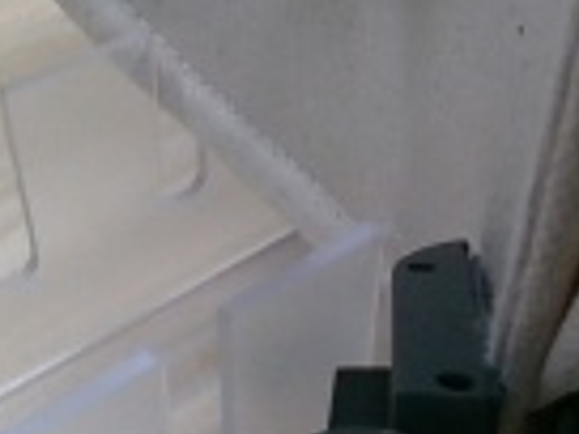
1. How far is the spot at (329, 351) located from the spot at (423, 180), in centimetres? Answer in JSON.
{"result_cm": 3.1}
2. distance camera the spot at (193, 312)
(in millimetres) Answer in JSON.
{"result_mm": 216}
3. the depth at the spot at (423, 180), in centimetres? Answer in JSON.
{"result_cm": 13.8}
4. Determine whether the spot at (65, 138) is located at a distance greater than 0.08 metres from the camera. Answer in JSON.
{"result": true}
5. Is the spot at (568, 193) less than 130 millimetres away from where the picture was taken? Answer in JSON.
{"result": true}
